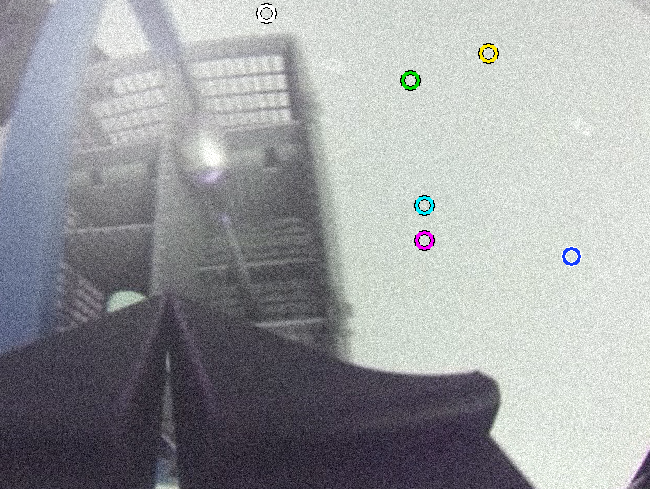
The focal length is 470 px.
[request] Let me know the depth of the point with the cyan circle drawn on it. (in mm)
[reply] The camera is 336 millimetres from the point with the cyan circle drawn on it.
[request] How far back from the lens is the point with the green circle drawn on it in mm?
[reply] Somewhere near 388 millimetres.
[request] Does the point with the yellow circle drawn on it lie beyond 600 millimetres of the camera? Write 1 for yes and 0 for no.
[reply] 0
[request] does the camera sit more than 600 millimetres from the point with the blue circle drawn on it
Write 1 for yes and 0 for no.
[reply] 0
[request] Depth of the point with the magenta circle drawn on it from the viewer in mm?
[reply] I'd say 324 millimetres.
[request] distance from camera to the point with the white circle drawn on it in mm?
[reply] Roughly 433 millimetres.
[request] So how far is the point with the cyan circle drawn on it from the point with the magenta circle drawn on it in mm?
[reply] Looks like 27 millimetres.
